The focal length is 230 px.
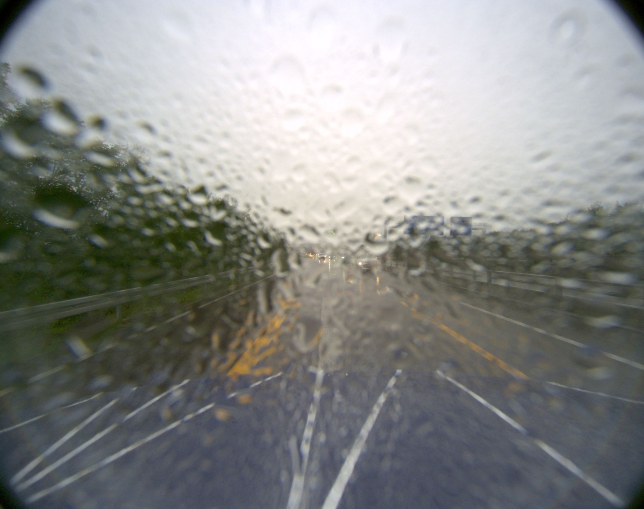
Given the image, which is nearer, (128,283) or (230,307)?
(230,307)

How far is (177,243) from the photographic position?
13476 millimetres

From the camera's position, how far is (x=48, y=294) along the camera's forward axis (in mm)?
6857

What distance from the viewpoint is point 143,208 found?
10.9 m

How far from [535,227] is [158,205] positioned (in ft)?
217

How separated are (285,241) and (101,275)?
163ft

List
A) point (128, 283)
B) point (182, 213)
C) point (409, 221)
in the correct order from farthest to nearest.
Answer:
1. point (409, 221)
2. point (182, 213)
3. point (128, 283)

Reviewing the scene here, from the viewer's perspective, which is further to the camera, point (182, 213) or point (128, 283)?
point (182, 213)

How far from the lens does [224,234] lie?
19.5m

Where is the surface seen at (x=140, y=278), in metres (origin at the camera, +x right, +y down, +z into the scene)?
(-8.64, 1.01, 10.72)

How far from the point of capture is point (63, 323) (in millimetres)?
4190

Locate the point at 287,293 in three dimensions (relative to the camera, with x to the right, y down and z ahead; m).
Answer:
(-1.52, 1.55, 9.65)

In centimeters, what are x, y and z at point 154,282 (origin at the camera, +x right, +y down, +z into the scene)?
(-820, 125, 1099)

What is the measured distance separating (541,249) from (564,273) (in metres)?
35.9

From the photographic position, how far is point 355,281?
12621 millimetres

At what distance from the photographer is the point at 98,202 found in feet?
33.1

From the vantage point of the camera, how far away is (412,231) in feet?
167

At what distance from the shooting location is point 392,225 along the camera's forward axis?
51.0 metres

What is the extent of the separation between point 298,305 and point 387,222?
47.1 m

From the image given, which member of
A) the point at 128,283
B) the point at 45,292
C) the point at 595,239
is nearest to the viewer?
the point at 45,292

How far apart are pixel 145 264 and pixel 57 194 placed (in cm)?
431

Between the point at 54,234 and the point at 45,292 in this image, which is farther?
the point at 54,234

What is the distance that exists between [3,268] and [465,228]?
201ft
